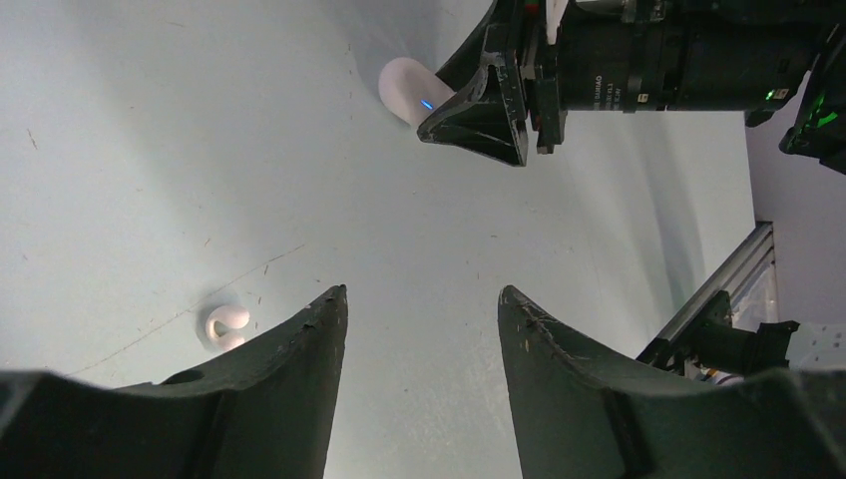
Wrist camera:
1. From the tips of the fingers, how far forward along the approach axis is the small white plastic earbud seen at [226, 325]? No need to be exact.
4 centimeters
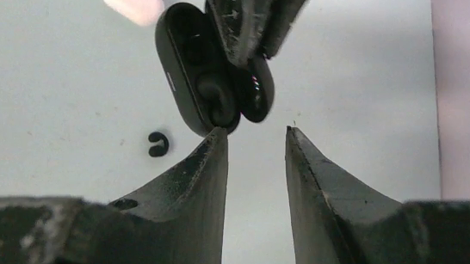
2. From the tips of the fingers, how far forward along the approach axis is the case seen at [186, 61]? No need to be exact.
4 centimeters
